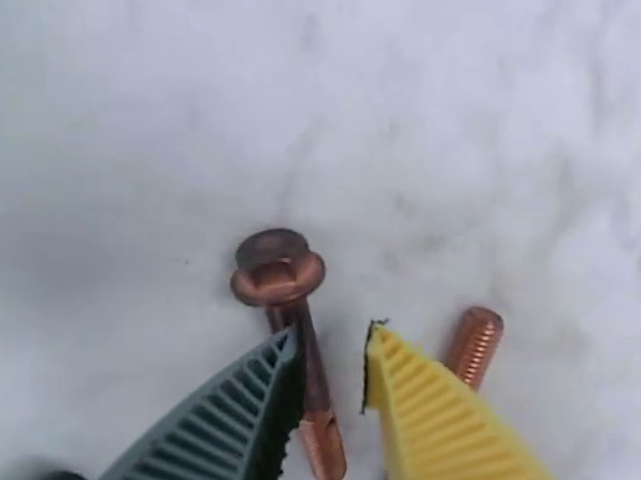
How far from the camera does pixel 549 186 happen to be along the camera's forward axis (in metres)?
0.13

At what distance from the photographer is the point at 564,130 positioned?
4.92 inches

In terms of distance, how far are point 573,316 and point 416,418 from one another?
0.07 meters

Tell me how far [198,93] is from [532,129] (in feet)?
0.24

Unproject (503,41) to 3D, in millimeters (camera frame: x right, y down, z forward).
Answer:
(39, -42, 119)

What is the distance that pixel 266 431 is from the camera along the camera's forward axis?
96 millimetres

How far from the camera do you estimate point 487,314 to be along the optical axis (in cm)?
13.8

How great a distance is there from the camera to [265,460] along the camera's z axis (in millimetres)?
93

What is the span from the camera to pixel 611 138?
125 mm

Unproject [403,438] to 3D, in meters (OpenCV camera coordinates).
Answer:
(0.014, 0.034, 0.094)

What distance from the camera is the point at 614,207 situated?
0.13 metres

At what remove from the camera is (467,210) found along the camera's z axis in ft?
0.43

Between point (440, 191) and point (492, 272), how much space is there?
25mm

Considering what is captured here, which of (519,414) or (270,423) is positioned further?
(519,414)

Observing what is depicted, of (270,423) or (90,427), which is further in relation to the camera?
(90,427)

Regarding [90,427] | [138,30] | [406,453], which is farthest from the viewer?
[90,427]

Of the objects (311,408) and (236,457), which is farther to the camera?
(311,408)

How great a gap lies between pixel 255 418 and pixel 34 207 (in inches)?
3.00

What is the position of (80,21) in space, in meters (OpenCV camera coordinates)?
(-0.049, -0.045, 0.120)

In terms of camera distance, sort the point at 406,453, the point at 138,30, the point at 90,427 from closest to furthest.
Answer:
1. the point at 406,453
2. the point at 138,30
3. the point at 90,427

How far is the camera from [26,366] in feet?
0.49

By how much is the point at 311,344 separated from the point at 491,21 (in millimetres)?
84
